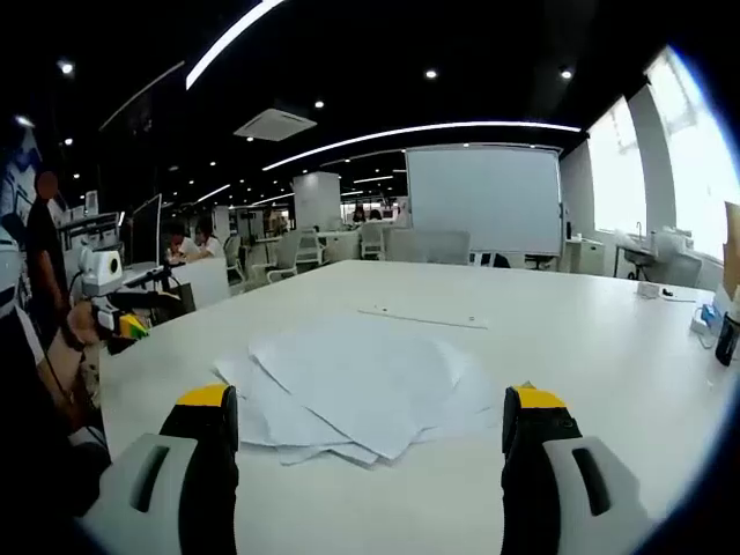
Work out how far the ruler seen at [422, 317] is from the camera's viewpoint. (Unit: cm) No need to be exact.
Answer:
51 cm
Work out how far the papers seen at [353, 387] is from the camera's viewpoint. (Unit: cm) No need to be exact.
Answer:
30 cm
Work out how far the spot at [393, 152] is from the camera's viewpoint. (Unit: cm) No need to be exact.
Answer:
461 cm
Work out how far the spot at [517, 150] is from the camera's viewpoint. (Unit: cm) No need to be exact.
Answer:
101 cm
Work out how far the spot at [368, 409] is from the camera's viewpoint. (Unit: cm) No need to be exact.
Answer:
25 cm
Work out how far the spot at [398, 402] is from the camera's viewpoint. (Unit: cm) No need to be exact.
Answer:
26 cm
